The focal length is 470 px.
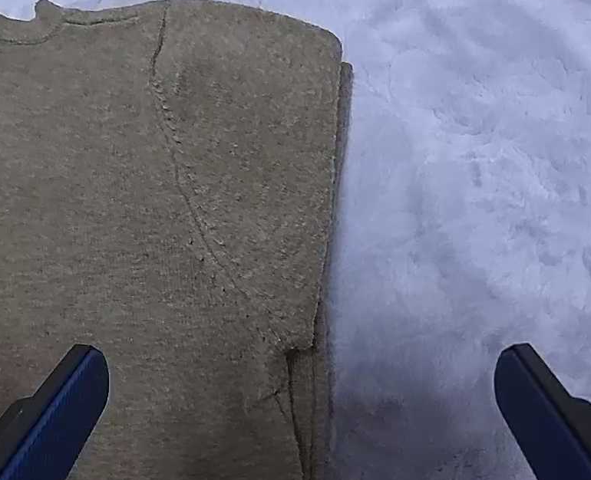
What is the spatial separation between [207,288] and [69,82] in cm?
12.9

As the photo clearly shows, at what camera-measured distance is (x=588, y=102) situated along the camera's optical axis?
23.2 centimetres

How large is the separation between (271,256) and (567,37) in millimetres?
223

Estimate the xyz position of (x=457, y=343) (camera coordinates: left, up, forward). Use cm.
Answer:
(-7.7, -5.0, 21.3)

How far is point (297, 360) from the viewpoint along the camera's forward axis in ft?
0.651

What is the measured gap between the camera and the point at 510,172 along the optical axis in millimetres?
226

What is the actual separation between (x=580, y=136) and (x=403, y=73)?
0.359ft

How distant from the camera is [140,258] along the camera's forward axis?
0.202 m

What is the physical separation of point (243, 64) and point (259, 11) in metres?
0.032

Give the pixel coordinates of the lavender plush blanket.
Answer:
[542,76]

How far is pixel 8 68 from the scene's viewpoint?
0.216m

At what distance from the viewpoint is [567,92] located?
23.3 cm

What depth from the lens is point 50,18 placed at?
22.8cm

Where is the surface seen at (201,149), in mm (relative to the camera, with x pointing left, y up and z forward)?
(42, 40, 206)

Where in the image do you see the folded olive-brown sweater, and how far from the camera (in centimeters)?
[147, 246], 20.3 centimeters

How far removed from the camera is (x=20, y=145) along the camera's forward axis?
0.679 feet
